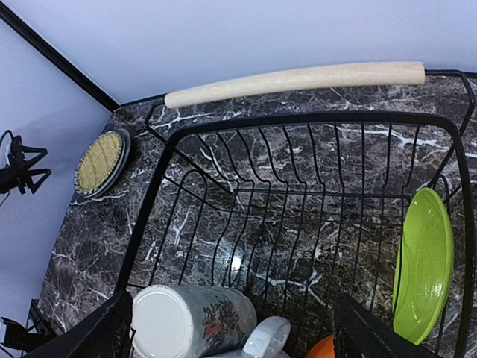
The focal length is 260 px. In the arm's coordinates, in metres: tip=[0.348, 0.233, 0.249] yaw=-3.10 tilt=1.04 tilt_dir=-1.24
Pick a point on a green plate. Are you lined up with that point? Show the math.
Green plate: pixel (428, 242)
Spot straight below the gripper: (317, 308)
Offset right in the picture ≈ 0.129 m
Offset up in the picture ≈ 0.040 m
Picture right, in the arm's axes = (cos(yaw), sin(yaw)) = (cos(-3.10), sin(-3.10)) = (-0.999, -0.042)
Picture up, in the arm's axes = (-sin(yaw), cos(yaw)) = (0.042, -0.999)
Move = offset right × picture right + offset up × picture up = 0.129 × (-0.999, -0.042) + 0.040 × (0.042, -0.999) = (-0.127, -0.045) m
Goal = tip + move = (0.348, 0.233) + (-0.127, -0.045) = (0.221, 0.188) m
Distance to move = √((-0.127)² + (-0.045)²) = 0.135 m
Lined up (within 0.02 m)? 0.135 ≥ 0.02, so no
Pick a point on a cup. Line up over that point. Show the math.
Cup: pixel (179, 321)
Spot straight below the gripper: (317, 308)
Offset right in the picture ≈ -0.086 m
Offset up in the picture ≈ -0.009 m
Picture right, in the arm's axes = (cos(yaw), sin(yaw)) = (cos(-3.10), sin(-3.10)) = (-0.999, -0.042)
Picture up, in the arm's axes = (-sin(yaw), cos(yaw)) = (0.042, -0.999)
Move = offset right × picture right + offset up × picture up = -0.086 × (-0.999, -0.042) + (-0.009) × (0.042, -0.999) = (0.086, 0.013) m
Goal = tip + move = (0.348, 0.233) + (0.086, 0.013) = (0.434, 0.246) m
Distance to move = √(0.086² + 0.013²) = 0.087 m
Lined up already (within 0.02 m)? 0.087 ≥ 0.02, so no
